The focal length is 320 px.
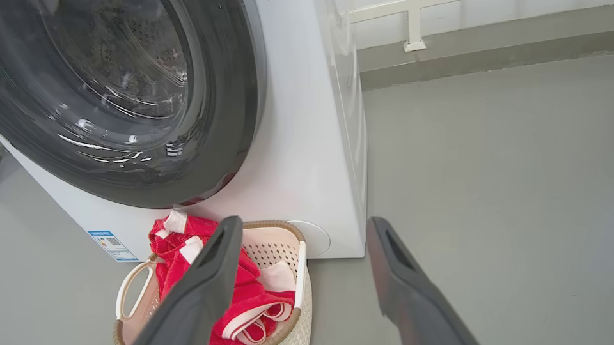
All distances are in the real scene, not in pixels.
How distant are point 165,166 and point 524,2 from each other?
1.277 metres

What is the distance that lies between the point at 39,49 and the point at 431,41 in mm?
1119

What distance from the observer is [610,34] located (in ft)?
2.918

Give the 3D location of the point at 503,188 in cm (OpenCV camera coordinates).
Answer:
(38.9, 3.1, 63.9)

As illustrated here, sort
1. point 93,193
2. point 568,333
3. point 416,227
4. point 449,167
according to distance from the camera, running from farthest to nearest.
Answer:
point 449,167 → point 416,227 → point 93,193 → point 568,333

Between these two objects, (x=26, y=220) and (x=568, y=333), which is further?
(x=26, y=220)

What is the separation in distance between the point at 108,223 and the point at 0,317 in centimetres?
41.2

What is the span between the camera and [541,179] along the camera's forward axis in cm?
63.2

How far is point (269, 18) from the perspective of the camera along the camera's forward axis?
32.8 centimetres

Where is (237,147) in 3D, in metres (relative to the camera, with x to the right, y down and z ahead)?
(-0.086, -0.031, 0.387)

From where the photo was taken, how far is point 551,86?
86.4 centimetres

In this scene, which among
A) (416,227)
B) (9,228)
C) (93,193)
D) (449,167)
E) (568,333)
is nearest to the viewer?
(568,333)

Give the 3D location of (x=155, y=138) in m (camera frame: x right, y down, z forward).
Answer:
(-0.224, -0.051, 0.454)

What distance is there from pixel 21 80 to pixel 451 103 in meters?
0.968

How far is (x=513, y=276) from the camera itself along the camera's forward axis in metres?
0.498

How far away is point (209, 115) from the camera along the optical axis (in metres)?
0.378

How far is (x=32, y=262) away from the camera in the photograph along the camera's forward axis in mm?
826

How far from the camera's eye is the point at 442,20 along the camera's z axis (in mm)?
1151

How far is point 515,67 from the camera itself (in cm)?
98.3

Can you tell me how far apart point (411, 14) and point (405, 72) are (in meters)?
0.191

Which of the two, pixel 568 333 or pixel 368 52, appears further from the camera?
pixel 368 52

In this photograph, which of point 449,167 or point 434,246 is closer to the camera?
point 434,246

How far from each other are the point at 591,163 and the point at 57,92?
96.7 centimetres
